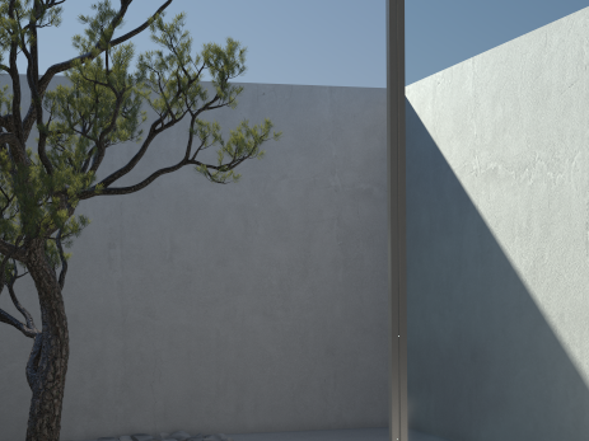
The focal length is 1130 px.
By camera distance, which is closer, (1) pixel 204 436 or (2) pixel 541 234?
(2) pixel 541 234

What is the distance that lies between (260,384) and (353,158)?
1968 millimetres

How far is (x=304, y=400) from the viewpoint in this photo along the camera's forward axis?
29.3 feet

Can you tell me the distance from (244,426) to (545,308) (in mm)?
6004

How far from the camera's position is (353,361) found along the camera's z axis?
9.06 m

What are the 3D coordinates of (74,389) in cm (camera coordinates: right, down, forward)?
(-166, 128, 837)

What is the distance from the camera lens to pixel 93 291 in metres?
8.46

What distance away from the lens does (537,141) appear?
3.03m

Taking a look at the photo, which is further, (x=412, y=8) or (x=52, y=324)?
(x=52, y=324)

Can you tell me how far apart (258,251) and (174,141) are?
107cm

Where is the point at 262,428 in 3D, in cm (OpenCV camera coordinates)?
(-25, 165, 880)

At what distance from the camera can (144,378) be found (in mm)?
8533

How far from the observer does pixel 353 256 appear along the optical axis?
359 inches

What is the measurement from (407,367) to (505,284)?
0.35 metres

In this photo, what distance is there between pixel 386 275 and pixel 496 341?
6245 millimetres

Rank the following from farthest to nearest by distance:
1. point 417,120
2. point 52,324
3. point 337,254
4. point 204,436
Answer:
point 337,254
point 204,436
point 52,324
point 417,120

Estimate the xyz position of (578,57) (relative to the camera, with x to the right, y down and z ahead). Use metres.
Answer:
(0.75, -0.43, 3.08)

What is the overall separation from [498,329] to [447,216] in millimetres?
328

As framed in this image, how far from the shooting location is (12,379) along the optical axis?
8.22 meters

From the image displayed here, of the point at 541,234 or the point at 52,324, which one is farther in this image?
the point at 52,324

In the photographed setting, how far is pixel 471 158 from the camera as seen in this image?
9.74 feet

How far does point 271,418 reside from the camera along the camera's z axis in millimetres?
8828

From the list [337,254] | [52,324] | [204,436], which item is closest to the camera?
[52,324]
